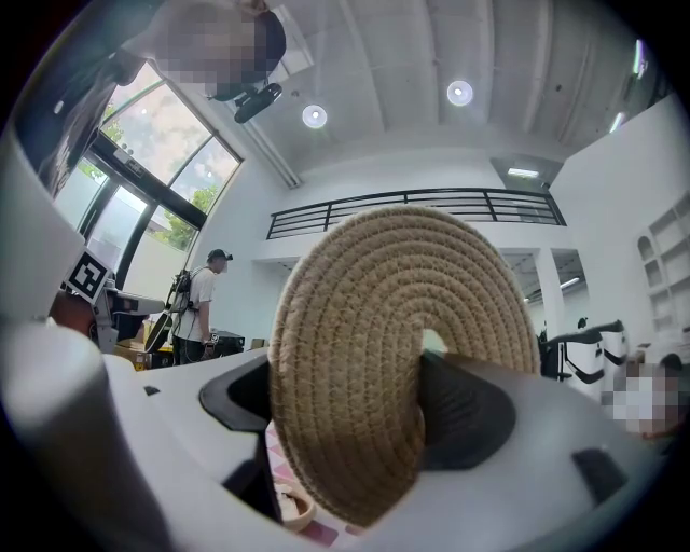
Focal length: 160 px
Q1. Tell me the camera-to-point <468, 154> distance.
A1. 2.75 m

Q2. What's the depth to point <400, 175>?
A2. 3.12 m

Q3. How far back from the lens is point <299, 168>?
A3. 4.16 m

